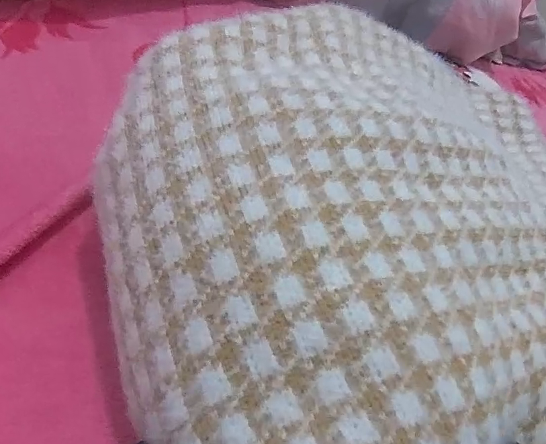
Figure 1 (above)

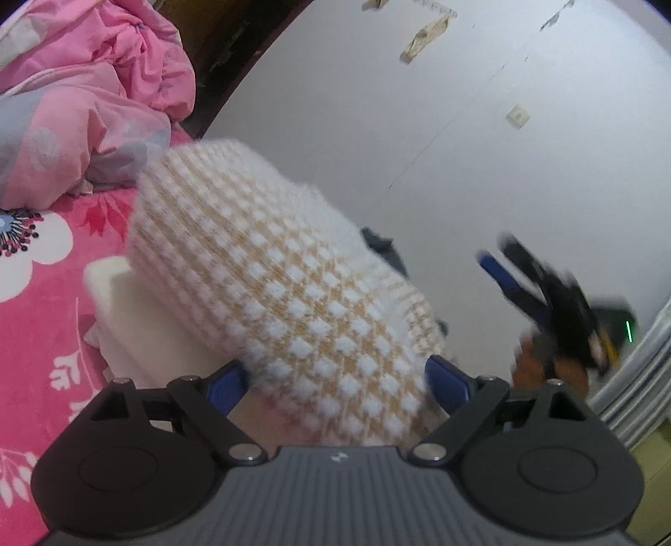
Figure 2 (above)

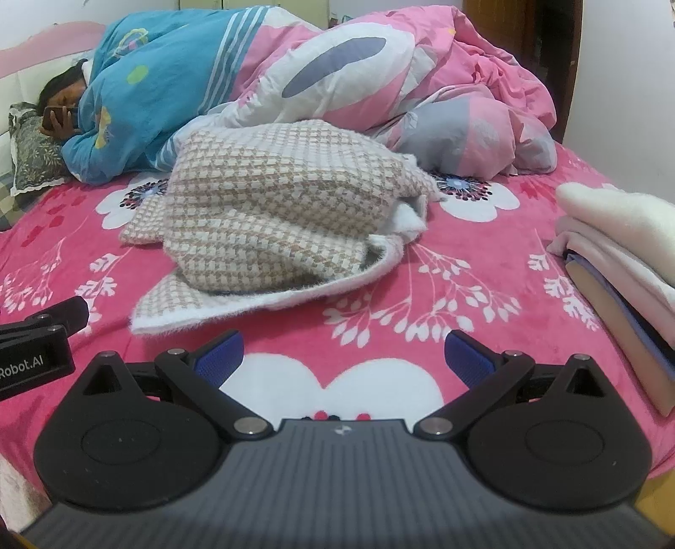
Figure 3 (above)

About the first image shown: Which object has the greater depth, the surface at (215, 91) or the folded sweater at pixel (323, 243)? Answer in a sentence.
Between the surface at (215, 91) and the folded sweater at pixel (323, 243), the greater distance from the camera belongs to the surface at (215, 91).
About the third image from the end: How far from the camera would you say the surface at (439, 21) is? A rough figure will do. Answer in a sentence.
The camera depth at the surface at (439, 21) is 510 mm.
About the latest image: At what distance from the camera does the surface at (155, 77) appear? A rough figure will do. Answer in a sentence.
The camera sees the surface at (155, 77) at a depth of 482 mm.
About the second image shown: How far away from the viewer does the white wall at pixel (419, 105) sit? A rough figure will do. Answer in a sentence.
The white wall at pixel (419, 105) is at a depth of 1259 mm.
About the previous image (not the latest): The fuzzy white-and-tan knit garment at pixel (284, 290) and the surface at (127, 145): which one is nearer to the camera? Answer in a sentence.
Between the fuzzy white-and-tan knit garment at pixel (284, 290) and the surface at (127, 145), the one closer to the camera is the fuzzy white-and-tan knit garment at pixel (284, 290).
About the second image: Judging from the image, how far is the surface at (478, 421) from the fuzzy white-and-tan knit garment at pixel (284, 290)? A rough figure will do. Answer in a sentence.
The 3D distance between the surface at (478, 421) and the fuzzy white-and-tan knit garment at pixel (284, 290) comes to 89 mm.
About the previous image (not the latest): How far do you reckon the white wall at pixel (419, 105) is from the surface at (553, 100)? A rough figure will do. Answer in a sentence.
The distance separating the white wall at pixel (419, 105) and the surface at (553, 100) is roughly 655 mm.
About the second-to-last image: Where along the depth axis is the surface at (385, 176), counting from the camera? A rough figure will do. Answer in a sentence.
Looking through the camera, the surface at (385, 176) is about 1379 mm away.
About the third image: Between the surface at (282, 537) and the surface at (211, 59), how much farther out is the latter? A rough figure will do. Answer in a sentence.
Measured from the camera, the surface at (211, 59) sits behind the surface at (282, 537) by 485 mm.
